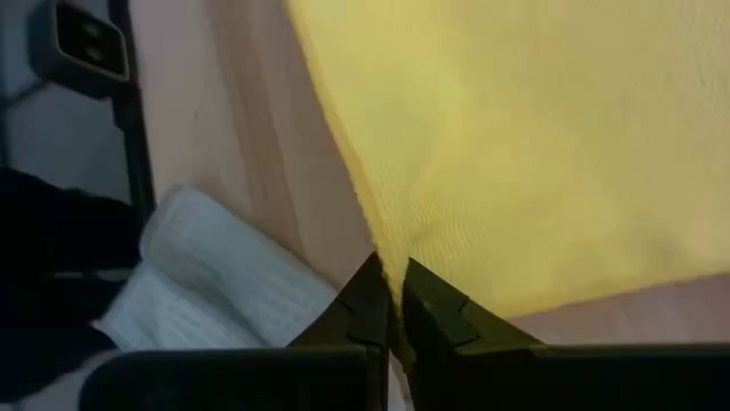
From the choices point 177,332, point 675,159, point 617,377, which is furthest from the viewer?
point 177,332

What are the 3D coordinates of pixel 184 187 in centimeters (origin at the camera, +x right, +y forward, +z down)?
(-10.4, 21.5, -1.0)

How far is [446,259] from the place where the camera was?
148mm

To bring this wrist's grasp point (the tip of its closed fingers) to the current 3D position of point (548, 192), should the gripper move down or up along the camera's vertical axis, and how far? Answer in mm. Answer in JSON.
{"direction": "up", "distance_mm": 24}

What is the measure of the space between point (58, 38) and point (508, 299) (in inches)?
10.94

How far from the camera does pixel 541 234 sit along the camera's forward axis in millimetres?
150

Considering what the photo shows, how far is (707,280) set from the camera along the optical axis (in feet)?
0.459

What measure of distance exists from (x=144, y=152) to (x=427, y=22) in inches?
7.81

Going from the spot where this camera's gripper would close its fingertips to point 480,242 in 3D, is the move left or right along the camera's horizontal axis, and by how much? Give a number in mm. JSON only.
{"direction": "right", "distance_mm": 37}

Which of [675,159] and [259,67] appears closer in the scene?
[675,159]

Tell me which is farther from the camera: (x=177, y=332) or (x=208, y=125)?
(x=208, y=125)

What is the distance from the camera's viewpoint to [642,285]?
0.469ft

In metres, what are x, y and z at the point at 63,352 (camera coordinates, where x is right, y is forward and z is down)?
(-0.198, 0.242, 0.097)

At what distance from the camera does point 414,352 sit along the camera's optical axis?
0.272 feet

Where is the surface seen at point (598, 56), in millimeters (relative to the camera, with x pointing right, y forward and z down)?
(99, 155, -62)

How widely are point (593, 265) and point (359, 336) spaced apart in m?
0.125

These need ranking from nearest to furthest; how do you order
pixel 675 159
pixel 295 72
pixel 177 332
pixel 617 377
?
pixel 617 377 → pixel 675 159 → pixel 177 332 → pixel 295 72

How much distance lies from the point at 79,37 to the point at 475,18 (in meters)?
0.232

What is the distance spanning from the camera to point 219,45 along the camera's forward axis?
0.238 m

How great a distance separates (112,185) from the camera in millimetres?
248

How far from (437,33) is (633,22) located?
0.264 feet

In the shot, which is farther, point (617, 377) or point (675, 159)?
point (675, 159)

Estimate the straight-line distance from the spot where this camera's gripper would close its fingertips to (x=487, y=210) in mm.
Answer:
61

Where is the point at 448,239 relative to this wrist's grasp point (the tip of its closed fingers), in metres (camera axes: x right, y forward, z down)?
(0.024, 0.040, -0.005)

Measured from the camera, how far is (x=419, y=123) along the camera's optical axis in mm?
160

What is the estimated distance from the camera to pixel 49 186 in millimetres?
268

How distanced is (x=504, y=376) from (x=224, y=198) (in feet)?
0.667
